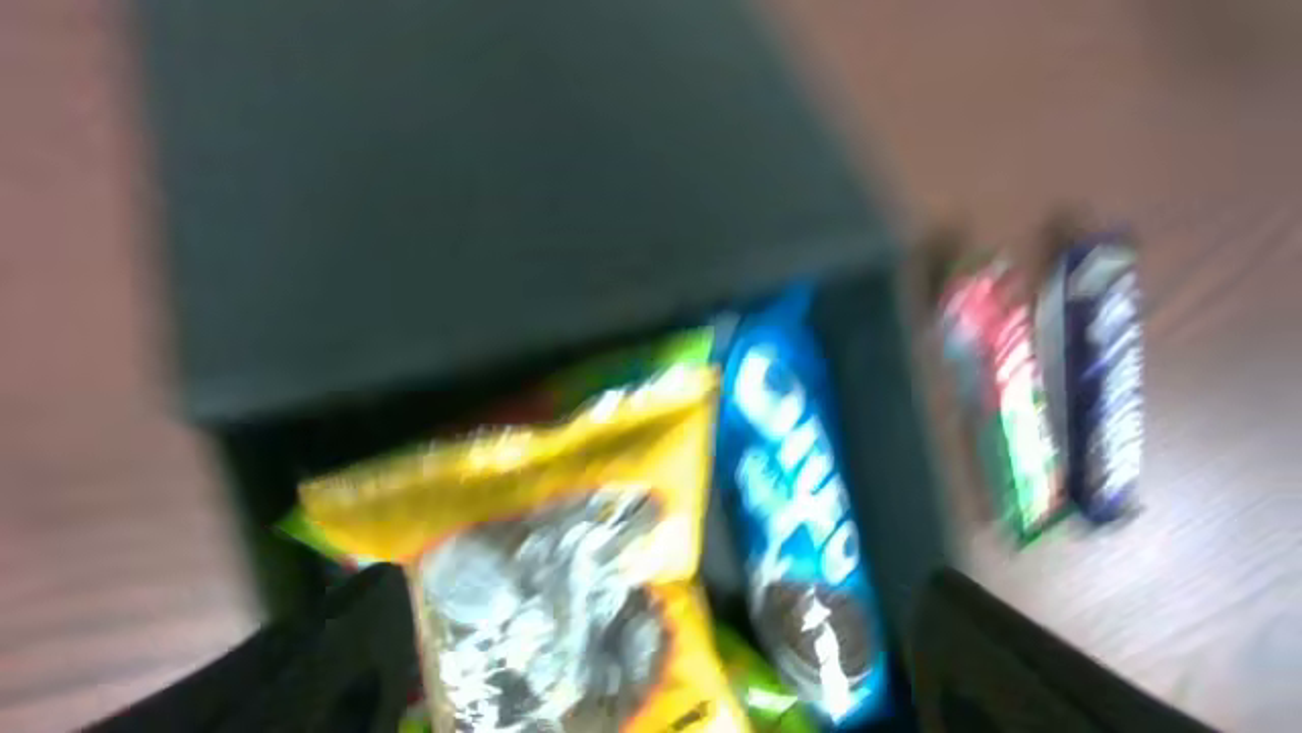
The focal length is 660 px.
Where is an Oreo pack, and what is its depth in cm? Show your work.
Pixel: (802, 508)
Edge pixels: (729, 525), (850, 499)
Span in pixels = √((850 - 729)² + (525 - 499)²) = 124 px
Real span ≈ 4.6 cm
Distance from the camera = focal length · real span / span in pixels = 660 · 4.6 / 124 = 24.5 cm
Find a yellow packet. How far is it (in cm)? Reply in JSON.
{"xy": [550, 591], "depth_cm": 19.1}
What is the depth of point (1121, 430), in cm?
31.9
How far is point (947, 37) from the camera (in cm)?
32.8
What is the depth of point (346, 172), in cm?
18.3
